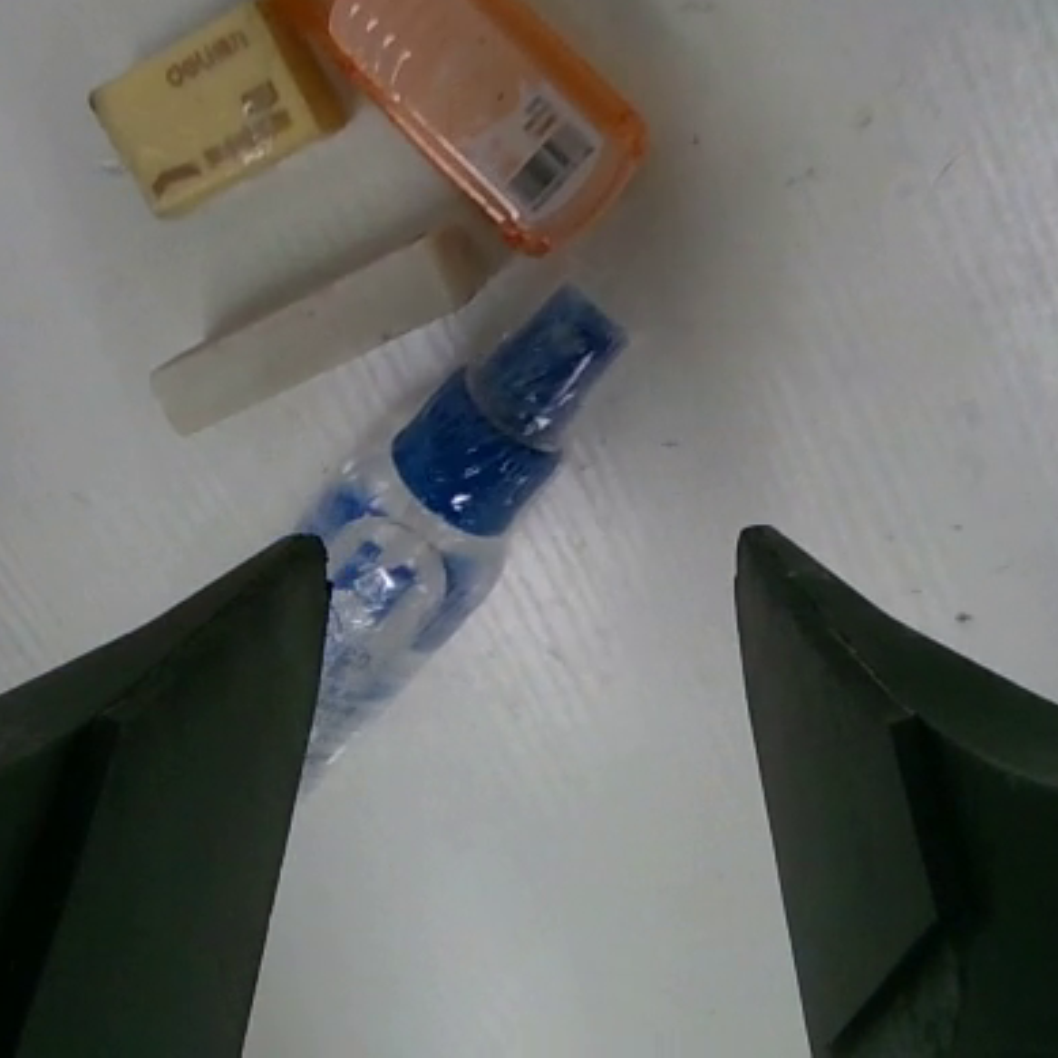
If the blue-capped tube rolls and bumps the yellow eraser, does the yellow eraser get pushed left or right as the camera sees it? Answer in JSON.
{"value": "left"}
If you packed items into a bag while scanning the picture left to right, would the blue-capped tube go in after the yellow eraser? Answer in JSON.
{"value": "yes"}
